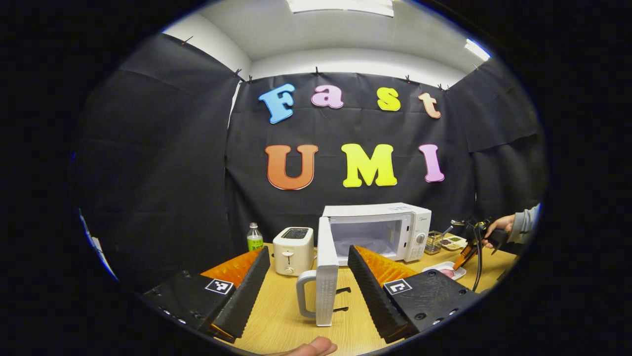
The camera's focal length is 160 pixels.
nearest to cam (the spot at pixel (345, 82)|the spot at pixel (186, 152)): the spot at pixel (186, 152)
camera-to-toaster at (294, 249) distance: 43.3 cm
the green-labelled bottle at (255, 237) camera range: 49.5 cm
proximity winner the spot at pixel (344, 286) vs the spot at pixel (316, 164): the spot at pixel (344, 286)
the spot at pixel (332, 185) range from camera: 87.4 cm
line length the spot at pixel (186, 152) to the toaster at (294, 249): 68.4 cm
